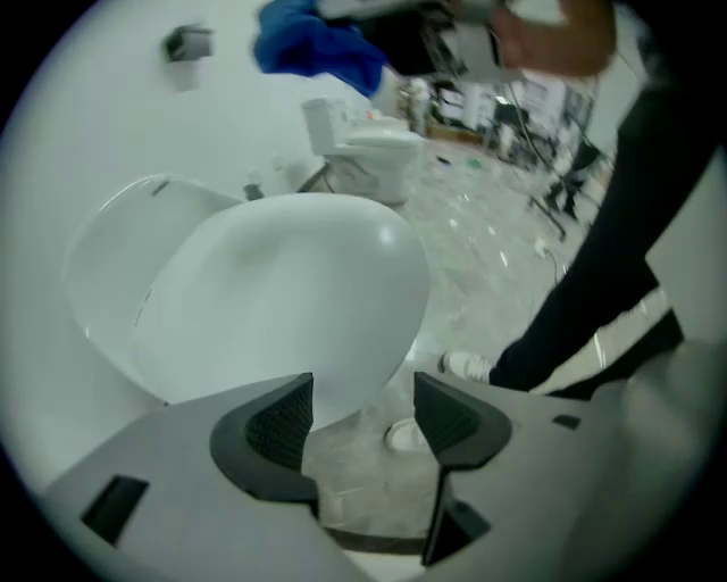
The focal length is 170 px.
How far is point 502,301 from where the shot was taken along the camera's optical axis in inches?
25.88

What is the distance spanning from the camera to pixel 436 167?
171.2 centimetres

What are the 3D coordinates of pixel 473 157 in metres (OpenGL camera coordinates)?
(1.928, 2.327, -2.246)

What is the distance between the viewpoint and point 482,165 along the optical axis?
6.443 feet

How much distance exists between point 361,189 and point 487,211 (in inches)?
39.62

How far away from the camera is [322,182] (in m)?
1.50

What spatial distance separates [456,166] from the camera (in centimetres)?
178.8

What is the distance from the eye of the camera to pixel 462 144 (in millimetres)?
2979

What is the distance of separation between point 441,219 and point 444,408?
1.19m

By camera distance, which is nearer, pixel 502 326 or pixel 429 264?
pixel 502 326

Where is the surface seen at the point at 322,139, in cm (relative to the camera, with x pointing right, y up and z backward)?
(-24.1, 88.9, -80.2)

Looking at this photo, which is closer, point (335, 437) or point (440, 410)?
point (440, 410)

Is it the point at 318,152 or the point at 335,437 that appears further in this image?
the point at 318,152

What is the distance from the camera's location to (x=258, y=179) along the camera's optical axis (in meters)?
0.78

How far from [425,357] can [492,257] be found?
0.71 metres

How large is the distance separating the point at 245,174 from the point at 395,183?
2.972ft

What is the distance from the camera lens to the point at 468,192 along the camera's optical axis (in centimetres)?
131.1

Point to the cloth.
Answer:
(315, 47)
